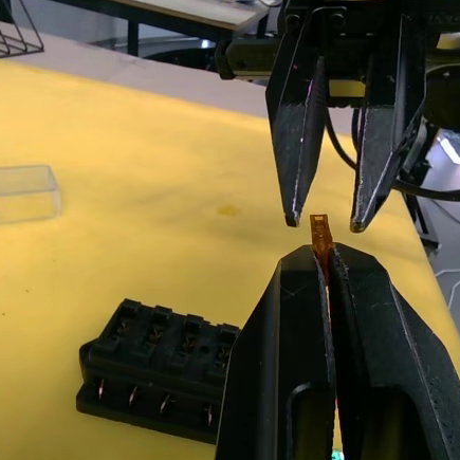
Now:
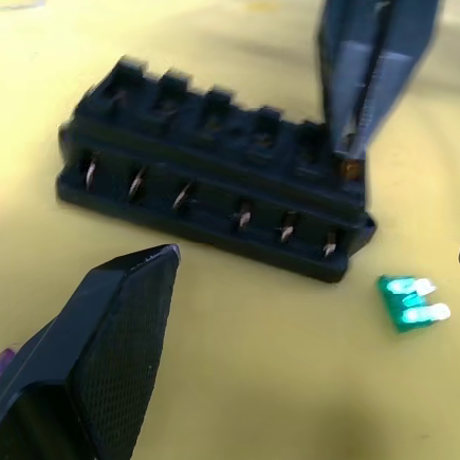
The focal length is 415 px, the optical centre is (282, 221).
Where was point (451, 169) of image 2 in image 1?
hidden
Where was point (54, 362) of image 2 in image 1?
on the gripper
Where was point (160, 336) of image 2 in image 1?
out of view
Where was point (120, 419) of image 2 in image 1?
on the gripper
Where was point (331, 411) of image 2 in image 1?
out of view
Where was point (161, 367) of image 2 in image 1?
out of view
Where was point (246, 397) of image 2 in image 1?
out of view
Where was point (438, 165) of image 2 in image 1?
hidden
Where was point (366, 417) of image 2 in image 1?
out of view
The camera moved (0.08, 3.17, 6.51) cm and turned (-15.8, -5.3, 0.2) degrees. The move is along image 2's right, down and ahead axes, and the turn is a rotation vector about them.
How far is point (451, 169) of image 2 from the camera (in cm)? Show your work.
Same point in image 1: hidden, so can't triangulate
Estimated depth ≈ 17.9 cm
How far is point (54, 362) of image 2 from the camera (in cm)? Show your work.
Same point in image 1: it moves with the camera, so can't triangulate
Estimated depth ≈ 5.7 cm
